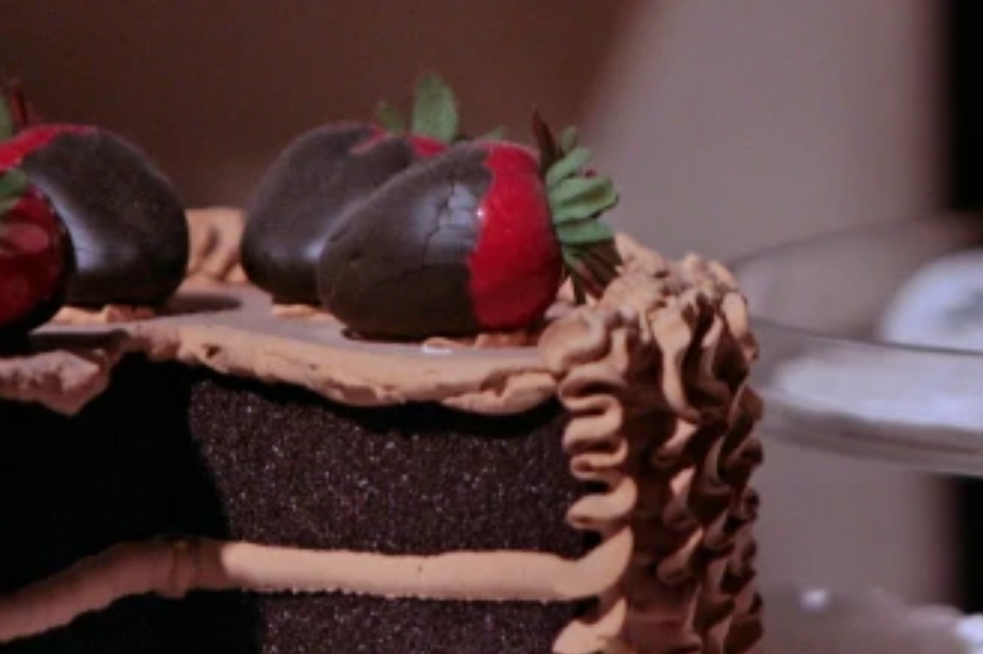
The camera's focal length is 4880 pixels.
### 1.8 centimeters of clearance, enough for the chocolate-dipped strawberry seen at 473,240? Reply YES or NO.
NO

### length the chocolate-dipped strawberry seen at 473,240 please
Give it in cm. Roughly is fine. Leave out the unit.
5

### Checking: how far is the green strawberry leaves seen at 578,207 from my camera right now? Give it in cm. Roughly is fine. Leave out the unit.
77

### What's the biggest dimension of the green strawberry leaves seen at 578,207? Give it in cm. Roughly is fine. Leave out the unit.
3

